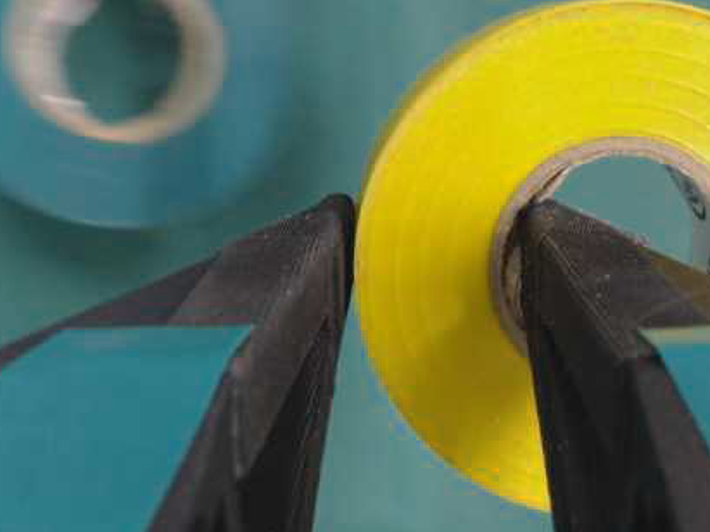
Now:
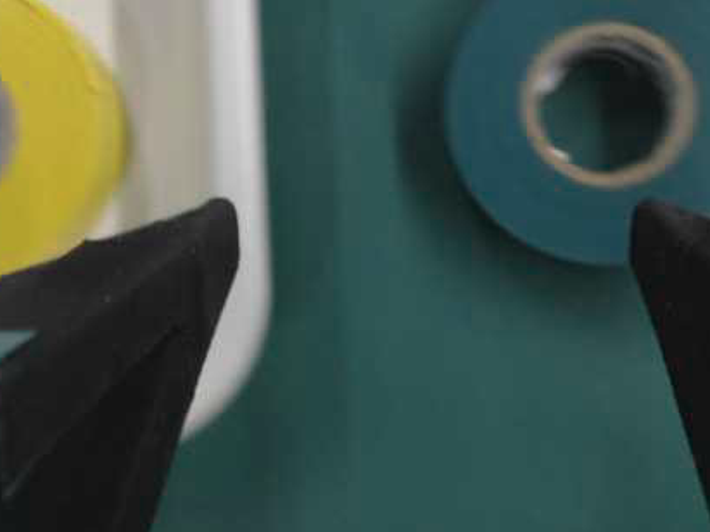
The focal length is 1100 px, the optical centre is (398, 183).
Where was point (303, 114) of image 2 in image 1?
out of view
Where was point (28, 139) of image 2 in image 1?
out of view
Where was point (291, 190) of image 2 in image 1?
out of view
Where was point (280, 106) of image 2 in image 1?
out of view
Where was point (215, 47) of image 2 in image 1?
out of view
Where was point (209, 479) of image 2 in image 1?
out of view
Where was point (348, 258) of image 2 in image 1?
out of view
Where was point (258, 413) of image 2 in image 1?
out of view
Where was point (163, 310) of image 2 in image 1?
on the gripper
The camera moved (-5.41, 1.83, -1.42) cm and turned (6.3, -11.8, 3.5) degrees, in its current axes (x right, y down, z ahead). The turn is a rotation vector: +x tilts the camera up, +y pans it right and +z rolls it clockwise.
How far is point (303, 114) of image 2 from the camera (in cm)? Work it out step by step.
In image 1: out of view, so can't triangulate
Depth by eye ~ 26.2 cm
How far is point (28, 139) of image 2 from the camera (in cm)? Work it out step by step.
In image 1: out of view, so can't triangulate
Depth by eye ~ 24.4 cm
